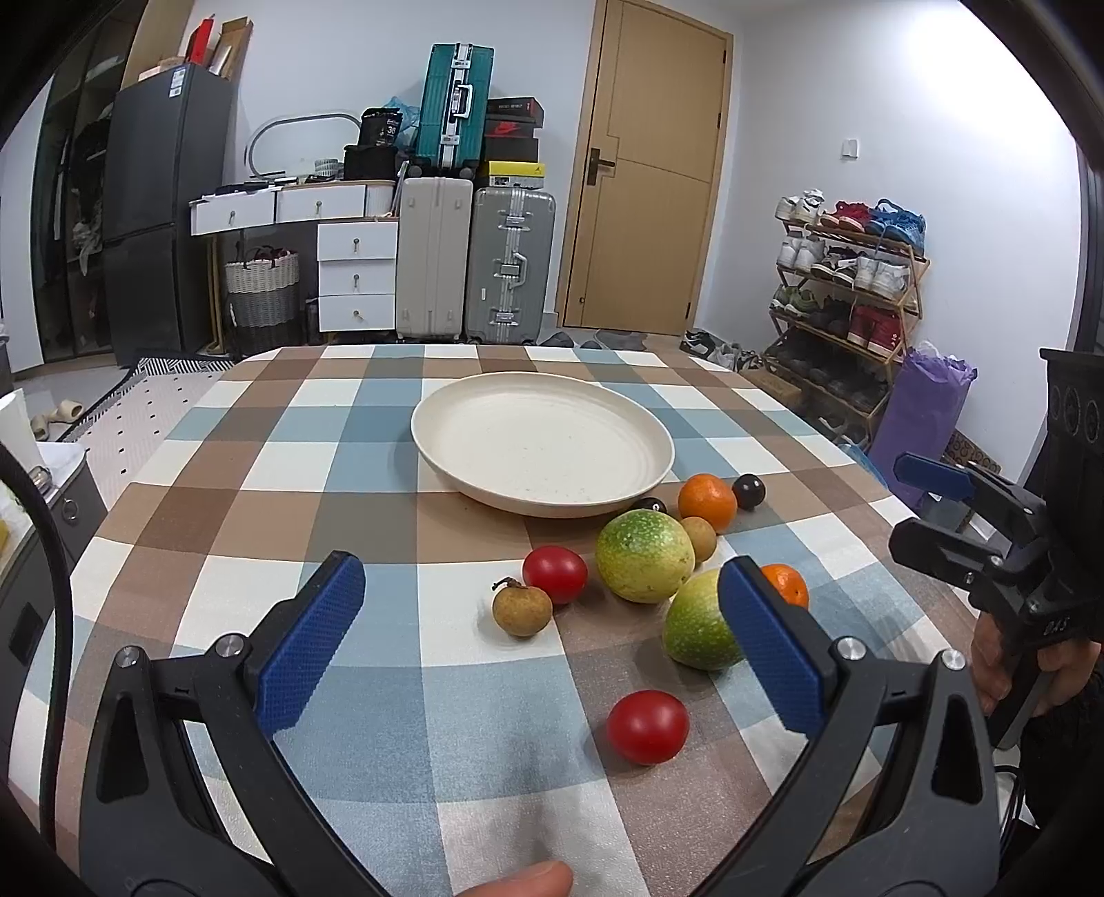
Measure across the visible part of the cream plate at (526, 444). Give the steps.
Physical size ~ 21.3 cm
Opposite edges: (412, 429), (672, 461)
Size in pixels = sqrt((672 - 412)**2 + (461 - 429)**2) = 262 px
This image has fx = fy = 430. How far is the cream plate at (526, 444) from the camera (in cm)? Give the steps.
Depth = focal length * physical size / size in pixels = 430 * 21.3 / 262 = 35.0 cm
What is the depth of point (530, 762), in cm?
14.3
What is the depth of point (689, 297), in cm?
271.1
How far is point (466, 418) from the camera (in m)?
0.392
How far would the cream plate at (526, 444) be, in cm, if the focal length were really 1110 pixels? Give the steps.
Depth = focal length * physical size / size in pixels = 1110 * 21.3 / 262 = 90.2 cm
